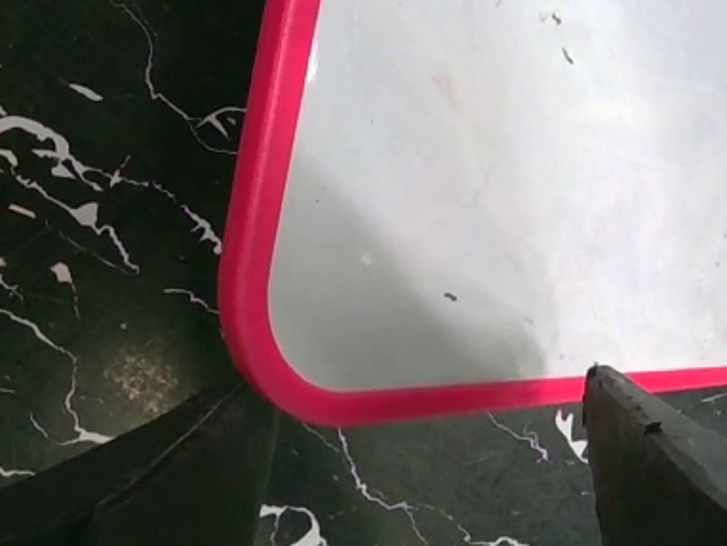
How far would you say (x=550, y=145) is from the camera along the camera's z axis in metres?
0.147

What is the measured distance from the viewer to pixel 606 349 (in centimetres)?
17.6

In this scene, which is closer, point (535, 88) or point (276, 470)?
point (535, 88)

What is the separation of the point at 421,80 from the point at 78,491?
7.7 centimetres

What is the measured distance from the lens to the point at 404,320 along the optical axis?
0.129m

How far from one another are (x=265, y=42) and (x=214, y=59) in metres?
0.160

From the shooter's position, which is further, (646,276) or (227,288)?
(646,276)

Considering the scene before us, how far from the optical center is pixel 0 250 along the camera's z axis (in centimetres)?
25.0

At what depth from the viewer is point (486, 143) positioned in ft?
0.439

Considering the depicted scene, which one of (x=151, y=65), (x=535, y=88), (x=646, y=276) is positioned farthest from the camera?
(x=151, y=65)

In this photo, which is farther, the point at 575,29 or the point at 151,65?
the point at 151,65

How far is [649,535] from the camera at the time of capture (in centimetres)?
10.1

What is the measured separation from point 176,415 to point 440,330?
48 millimetres

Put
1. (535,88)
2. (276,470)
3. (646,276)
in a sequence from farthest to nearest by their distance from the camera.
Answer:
1. (276,470)
2. (646,276)
3. (535,88)

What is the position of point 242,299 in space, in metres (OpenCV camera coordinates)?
(-0.017, 0.004, 0.109)

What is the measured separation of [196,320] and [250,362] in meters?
0.157

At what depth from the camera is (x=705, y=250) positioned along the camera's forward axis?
7.88 inches

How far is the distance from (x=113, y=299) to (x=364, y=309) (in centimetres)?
15.8

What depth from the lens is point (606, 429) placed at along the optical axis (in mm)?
130

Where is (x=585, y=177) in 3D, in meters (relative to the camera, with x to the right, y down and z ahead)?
(0.048, -0.021, 0.157)

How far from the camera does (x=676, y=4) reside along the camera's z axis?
0.166m

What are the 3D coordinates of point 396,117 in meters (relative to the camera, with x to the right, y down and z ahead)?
(0.006, -0.025, 0.118)

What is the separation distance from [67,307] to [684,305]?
7.68 inches
